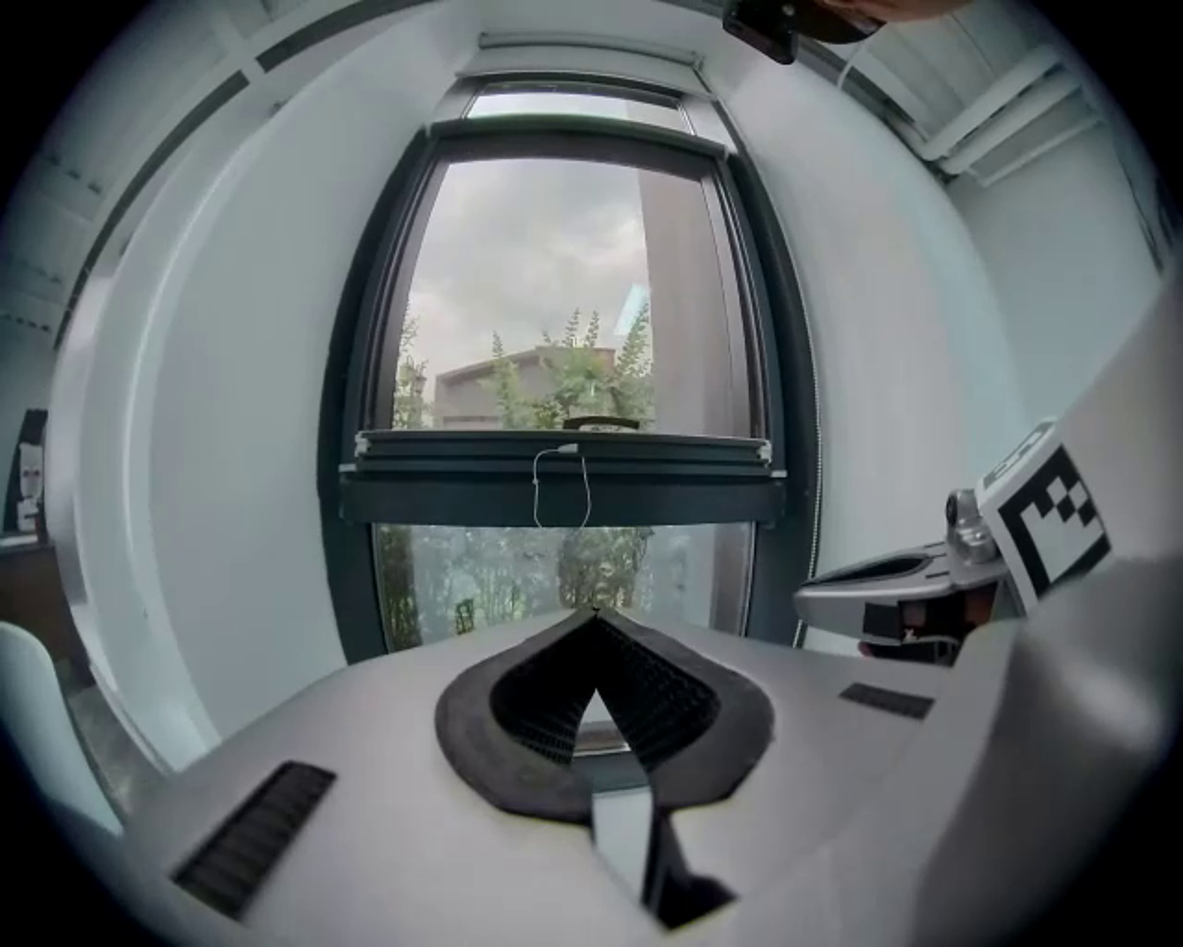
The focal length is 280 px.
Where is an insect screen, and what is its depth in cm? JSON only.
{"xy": [564, 485], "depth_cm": 38.1}
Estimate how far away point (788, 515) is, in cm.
42.4
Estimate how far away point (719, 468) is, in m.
0.402
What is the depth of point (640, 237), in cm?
46.8
